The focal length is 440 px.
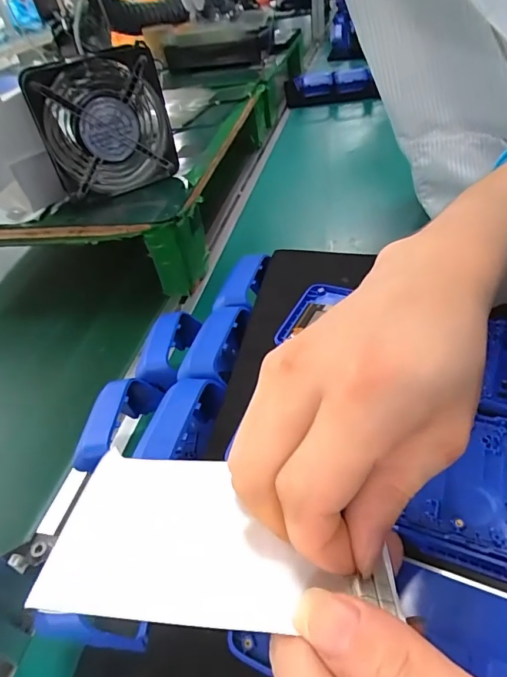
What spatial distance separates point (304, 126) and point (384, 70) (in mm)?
536

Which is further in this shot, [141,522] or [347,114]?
[347,114]

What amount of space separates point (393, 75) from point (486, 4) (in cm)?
12.8

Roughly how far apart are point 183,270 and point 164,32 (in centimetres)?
91.8

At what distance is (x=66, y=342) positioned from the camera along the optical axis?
535mm

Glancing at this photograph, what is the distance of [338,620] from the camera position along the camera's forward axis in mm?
130

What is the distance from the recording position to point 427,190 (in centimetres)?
56.6

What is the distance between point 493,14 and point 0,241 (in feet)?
1.858

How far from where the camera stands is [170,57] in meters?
1.142

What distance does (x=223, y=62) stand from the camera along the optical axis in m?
1.125

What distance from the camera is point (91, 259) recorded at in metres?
0.623

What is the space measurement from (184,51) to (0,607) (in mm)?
1231

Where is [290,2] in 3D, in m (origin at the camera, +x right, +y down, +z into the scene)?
(0.171, -1.542, 2.005)

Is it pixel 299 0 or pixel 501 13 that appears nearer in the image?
pixel 501 13

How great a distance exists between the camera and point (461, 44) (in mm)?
442

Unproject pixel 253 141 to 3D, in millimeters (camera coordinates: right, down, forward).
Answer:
(-1, -416, 925)

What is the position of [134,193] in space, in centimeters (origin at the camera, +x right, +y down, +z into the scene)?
(-15.5, -18.8, 57.0)

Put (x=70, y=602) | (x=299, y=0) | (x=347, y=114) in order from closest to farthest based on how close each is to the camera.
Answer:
(x=70, y=602) < (x=347, y=114) < (x=299, y=0)

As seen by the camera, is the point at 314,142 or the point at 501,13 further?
the point at 314,142

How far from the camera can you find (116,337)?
532 millimetres

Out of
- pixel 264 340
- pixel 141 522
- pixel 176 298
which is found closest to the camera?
pixel 141 522

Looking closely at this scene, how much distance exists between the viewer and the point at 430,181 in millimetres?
552

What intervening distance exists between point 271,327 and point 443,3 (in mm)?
334
